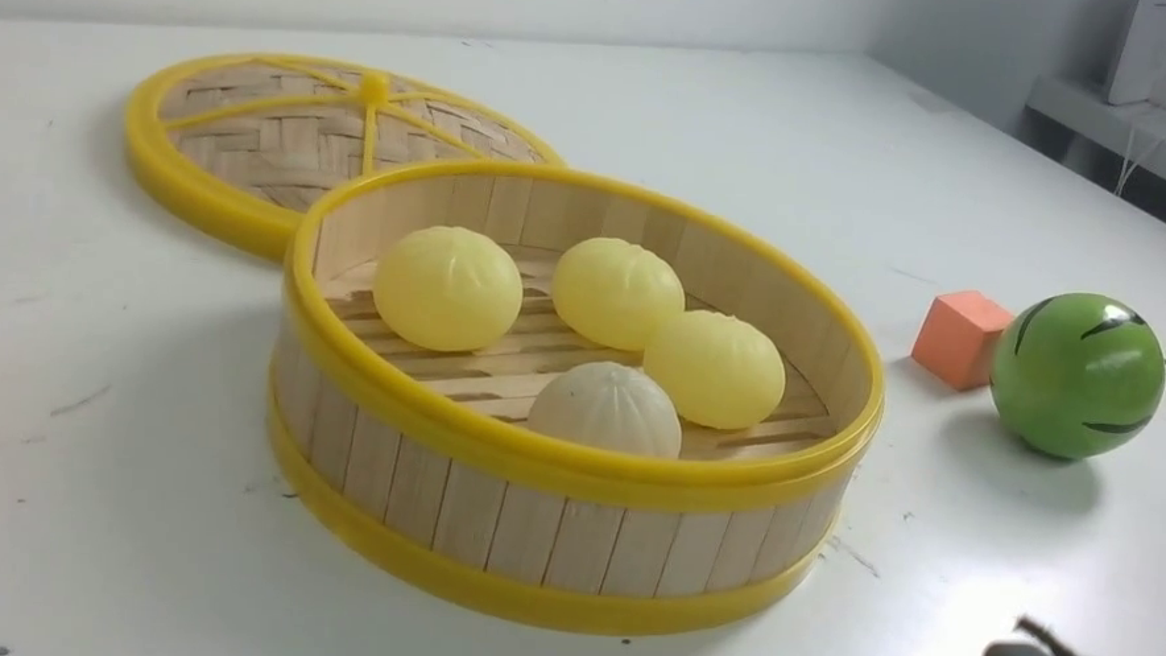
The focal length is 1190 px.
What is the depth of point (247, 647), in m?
0.34
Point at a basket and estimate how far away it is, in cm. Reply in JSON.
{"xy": [567, 536], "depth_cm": 36.4}
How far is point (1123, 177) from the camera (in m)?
1.29
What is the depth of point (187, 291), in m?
0.48
